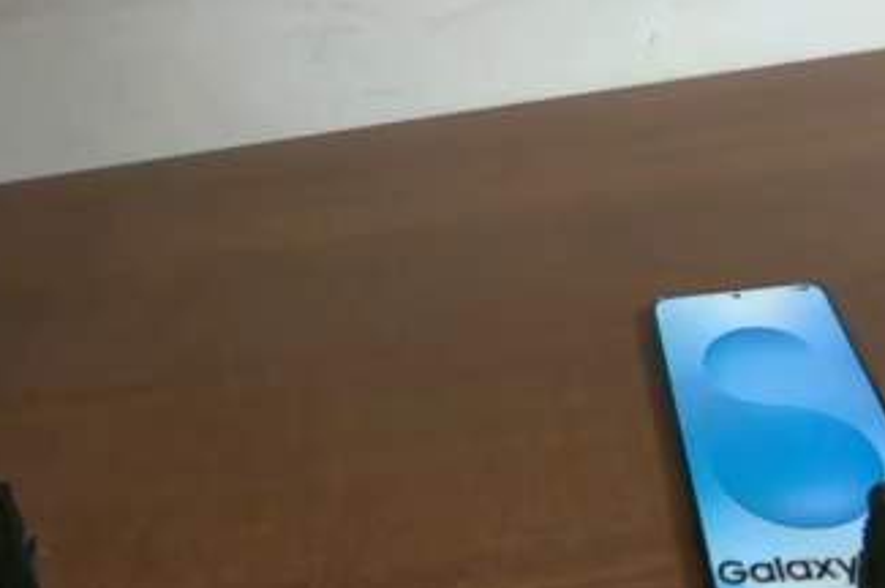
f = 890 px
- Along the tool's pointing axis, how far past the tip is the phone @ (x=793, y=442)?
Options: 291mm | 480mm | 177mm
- 177mm
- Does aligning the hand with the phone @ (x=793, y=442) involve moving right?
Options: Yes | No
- Yes
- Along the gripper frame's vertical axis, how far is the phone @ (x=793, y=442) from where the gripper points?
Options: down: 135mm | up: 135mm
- down: 135mm
